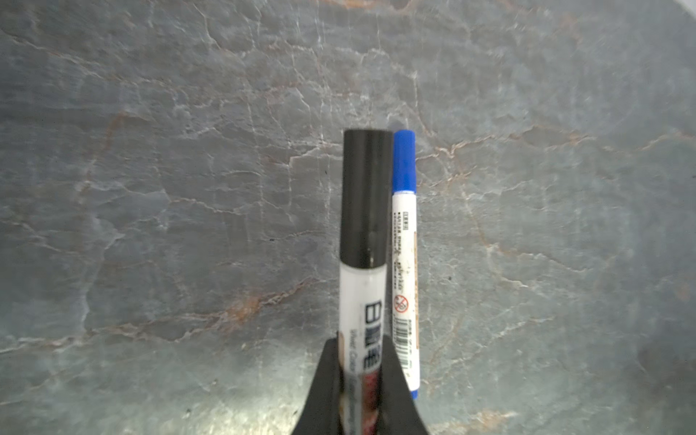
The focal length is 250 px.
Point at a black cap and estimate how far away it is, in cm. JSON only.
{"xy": [368, 145], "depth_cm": 5.9}
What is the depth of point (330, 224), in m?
0.136
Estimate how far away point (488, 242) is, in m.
0.166
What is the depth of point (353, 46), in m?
0.150
